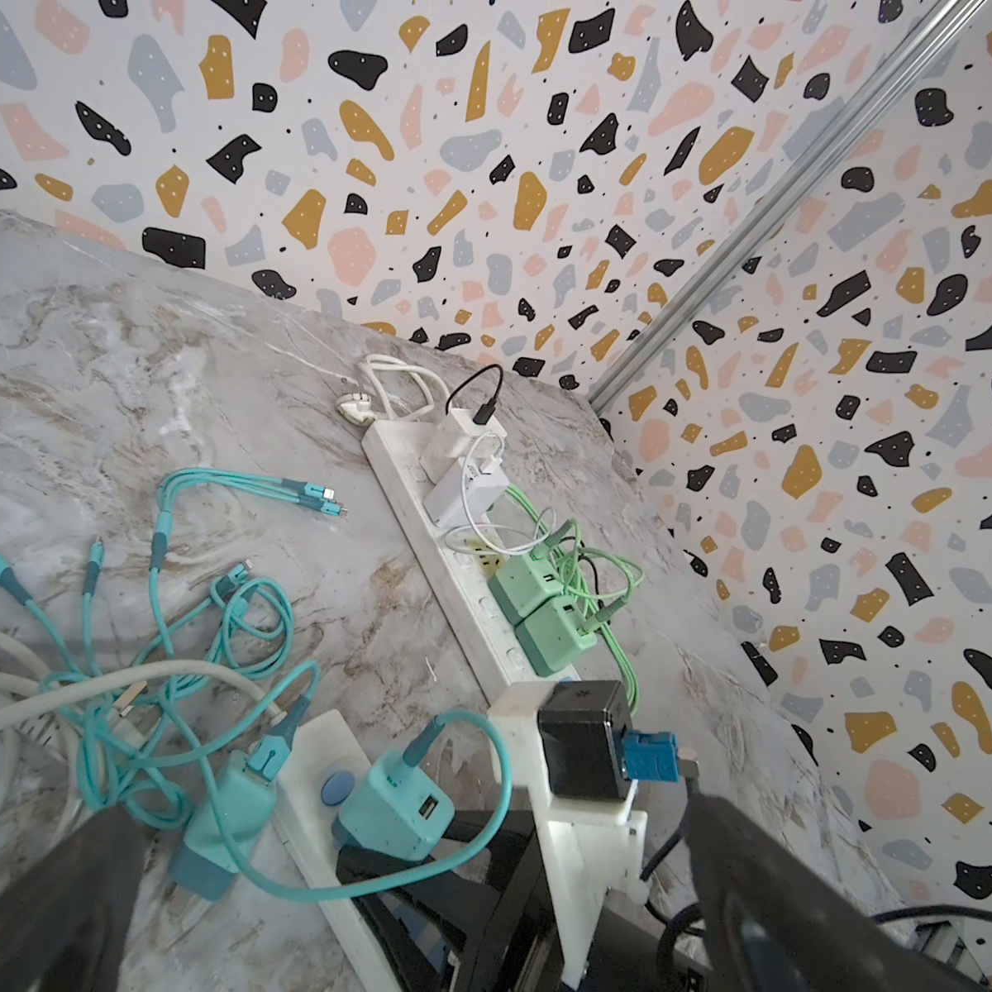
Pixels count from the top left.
Q: how far are the fingertips from the long power strip at (396,439)? Tell me briefly.
Around 0.412 m to the long power strip at (396,439).
